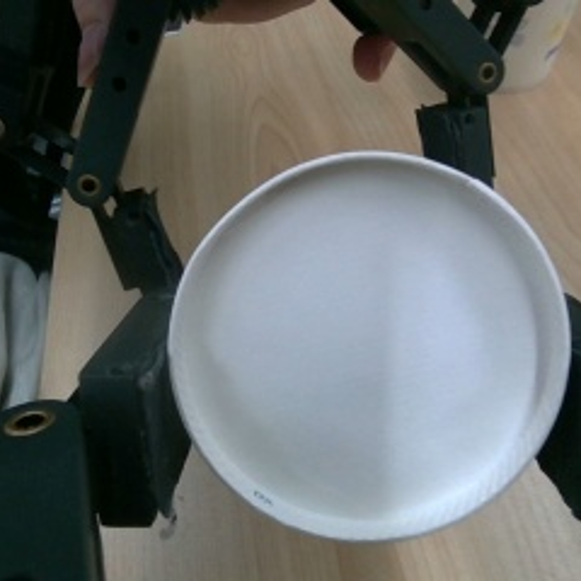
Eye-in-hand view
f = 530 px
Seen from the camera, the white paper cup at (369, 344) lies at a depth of 3 inches.
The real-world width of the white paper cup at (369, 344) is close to 2 inches.
